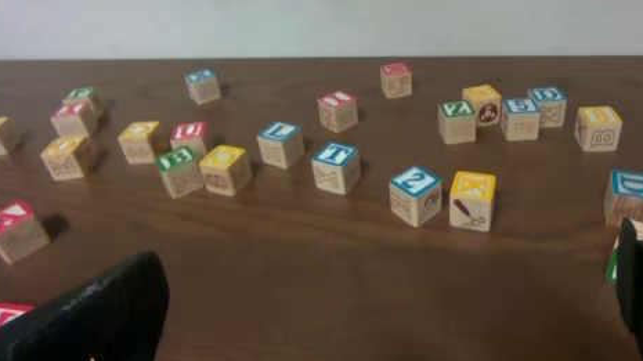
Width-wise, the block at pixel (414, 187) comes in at 4 cm.
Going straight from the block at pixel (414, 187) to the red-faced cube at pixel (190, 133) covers 23 cm.
